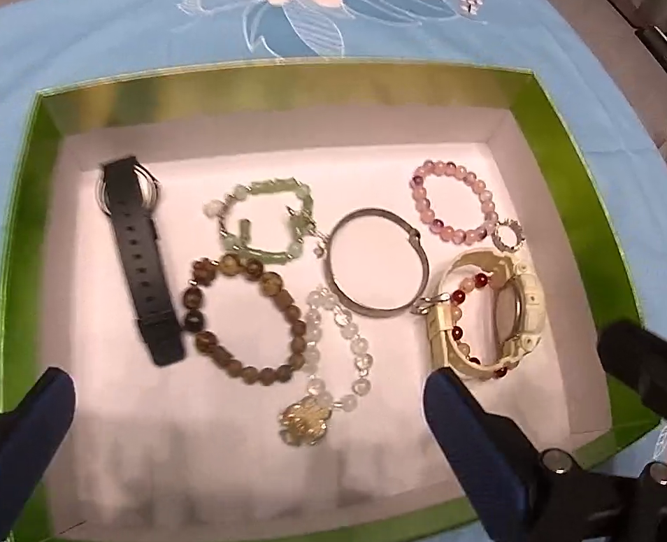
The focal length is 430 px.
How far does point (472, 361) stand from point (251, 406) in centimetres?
11.8

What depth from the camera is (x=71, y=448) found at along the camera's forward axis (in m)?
0.167

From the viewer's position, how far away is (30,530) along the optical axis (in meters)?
0.107

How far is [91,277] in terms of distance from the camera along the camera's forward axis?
0.201 metres

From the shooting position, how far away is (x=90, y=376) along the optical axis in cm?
18.4

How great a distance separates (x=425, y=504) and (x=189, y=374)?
0.417ft

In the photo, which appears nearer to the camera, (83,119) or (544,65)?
(83,119)

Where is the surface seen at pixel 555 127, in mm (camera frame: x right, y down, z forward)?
(130, -77, 212)

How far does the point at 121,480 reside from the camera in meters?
0.170

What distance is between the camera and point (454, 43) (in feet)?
1.070

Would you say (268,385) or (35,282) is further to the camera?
(268,385)

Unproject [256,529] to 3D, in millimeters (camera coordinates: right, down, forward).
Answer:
(-28, 112, 160)

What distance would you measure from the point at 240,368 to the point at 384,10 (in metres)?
0.318

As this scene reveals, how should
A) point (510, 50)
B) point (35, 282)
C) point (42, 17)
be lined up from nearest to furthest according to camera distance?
point (35, 282)
point (42, 17)
point (510, 50)

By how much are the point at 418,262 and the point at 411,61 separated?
108 millimetres

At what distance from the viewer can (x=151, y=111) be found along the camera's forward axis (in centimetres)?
19.1

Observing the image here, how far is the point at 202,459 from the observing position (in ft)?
0.599

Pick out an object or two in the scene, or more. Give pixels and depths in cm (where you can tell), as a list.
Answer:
- pink bead bracelet [454,210]
- small ring [507,233]
- red bead bracelet [485,315]
- green bead bracelet [265,217]
- green box [17,252]: 13.7 cm
- brown bead bracelet [240,317]
